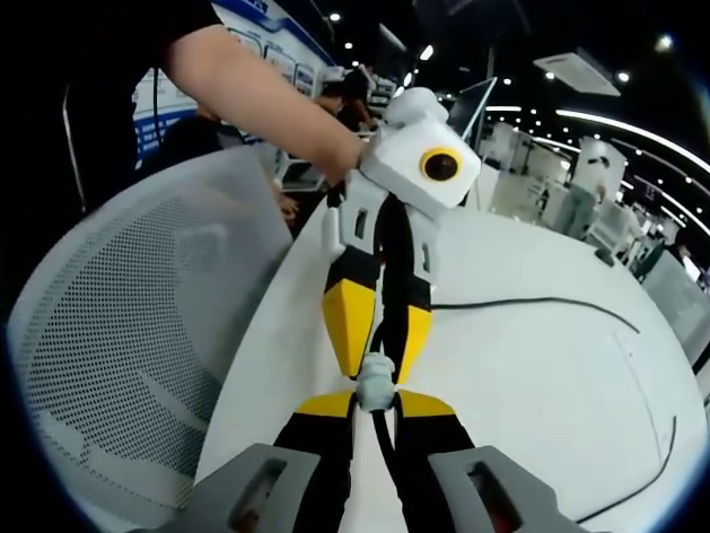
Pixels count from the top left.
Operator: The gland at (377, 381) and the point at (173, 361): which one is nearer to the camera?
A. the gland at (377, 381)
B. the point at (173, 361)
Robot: A
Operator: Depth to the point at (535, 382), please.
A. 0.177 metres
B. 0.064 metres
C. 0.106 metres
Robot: A
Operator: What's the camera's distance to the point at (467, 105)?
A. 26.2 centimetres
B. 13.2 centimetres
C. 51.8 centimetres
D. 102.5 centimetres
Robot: C
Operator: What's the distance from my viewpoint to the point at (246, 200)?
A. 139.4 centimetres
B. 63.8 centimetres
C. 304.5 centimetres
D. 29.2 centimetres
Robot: D
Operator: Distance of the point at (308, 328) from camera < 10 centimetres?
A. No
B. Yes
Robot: A
